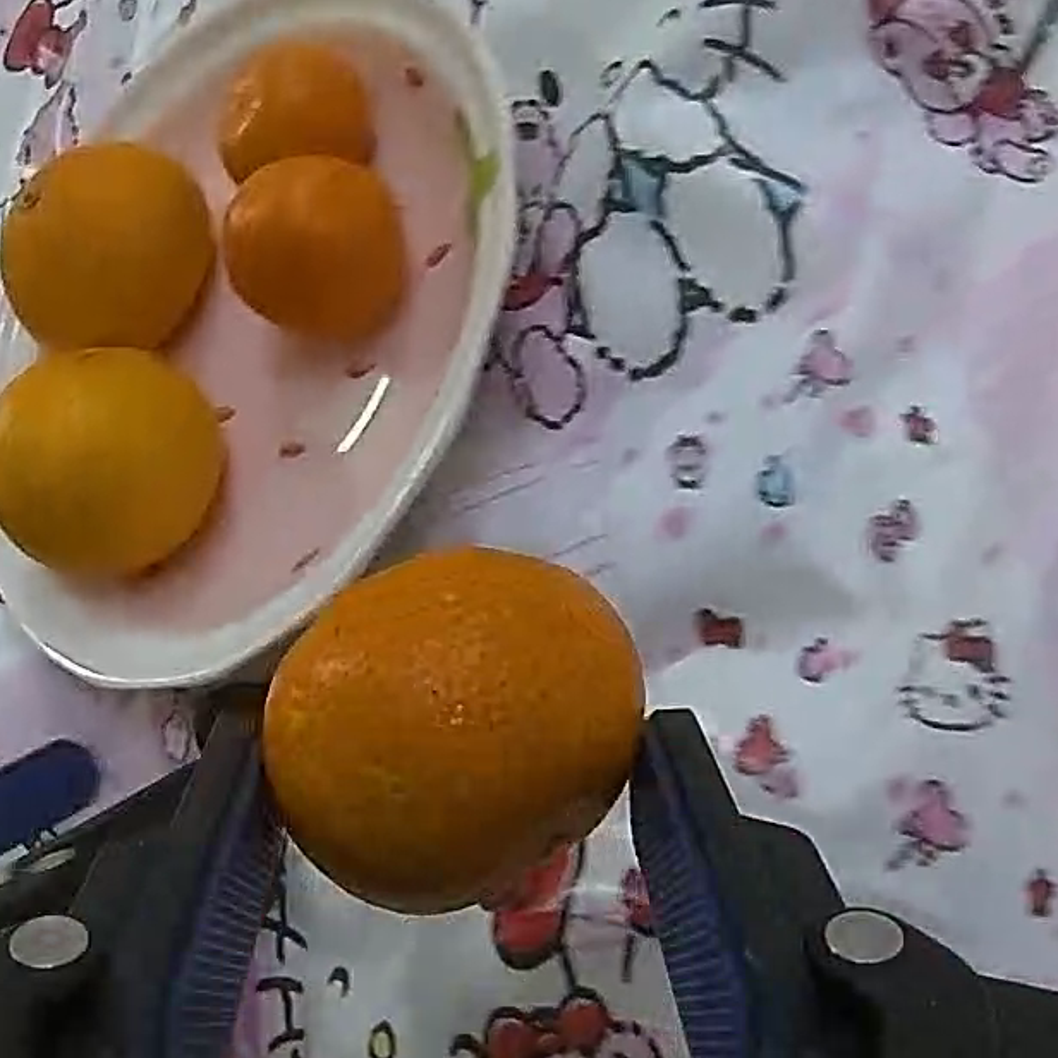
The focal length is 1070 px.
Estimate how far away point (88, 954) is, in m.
0.075
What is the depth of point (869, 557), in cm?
16.5
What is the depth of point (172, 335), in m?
0.299
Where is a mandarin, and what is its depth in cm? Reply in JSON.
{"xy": [456, 713], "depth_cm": 10.6}
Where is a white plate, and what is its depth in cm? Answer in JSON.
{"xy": [330, 435], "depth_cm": 25.6}
